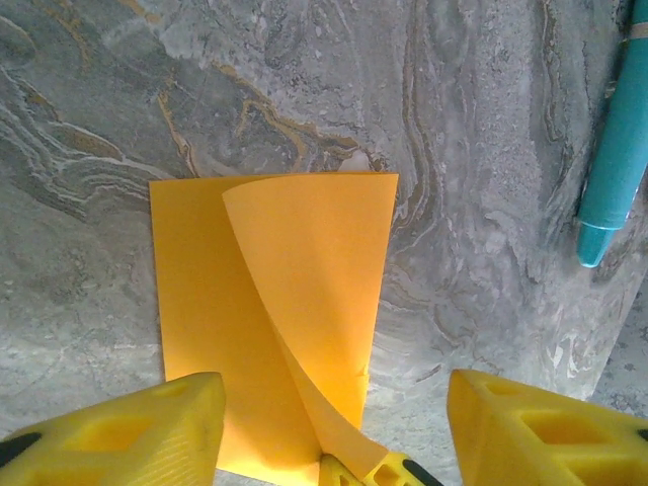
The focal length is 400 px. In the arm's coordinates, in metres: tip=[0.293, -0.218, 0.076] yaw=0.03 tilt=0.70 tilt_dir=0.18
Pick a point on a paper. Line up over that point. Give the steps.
Paper: pixel (270, 260)
Where the gripper would land: (223, 299)
Offset right in the image ≈ 0.018 m
Offset up in the image ≈ 0.009 m
Image right, in the arm's axes = (cos(yaw), sin(yaw)) = (cos(0.03), sin(0.03)) = (1.000, 0.030)
Image up, in the arm's axes = (-sin(yaw), cos(yaw)) = (-0.030, 1.000)
Move = offset right × image right + offset up × image up = 0.018 × (1.000, 0.030) + 0.009 × (-0.030, 1.000) = (0.018, 0.010) m
Goal = tip + move = (0.293, -0.218) + (0.018, 0.010) = (0.311, -0.208) m
Distance to move = √(0.018² + 0.010²) = 0.021 m
Lined up before the move (within 0.02 m)? 0.021 ≥ 0.02, so no
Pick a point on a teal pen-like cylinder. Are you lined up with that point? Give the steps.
Teal pen-like cylinder: pixel (622, 154)
Where the gripper would land: (223, 299)
Offset right in the image ≈ 0.298 m
Offset up in the image ≈ 0.027 m
Image right, in the arm's axes = (cos(yaw), sin(yaw)) = (cos(0.03), sin(0.03)) = (1.000, 0.030)
Image up, in the arm's axes = (-sin(yaw), cos(yaw)) = (-0.030, 1.000)
Move = offset right × image right + offset up × image up = 0.298 × (1.000, 0.030) + 0.027 × (-0.030, 1.000) = (0.297, 0.036) m
Goal = tip + move = (0.293, -0.218) + (0.297, 0.036) = (0.590, -0.182) m
Distance to move = √(0.297² + 0.036²) = 0.299 m
Lined up (within 0.02 m)? 0.299 ≥ 0.02, so no
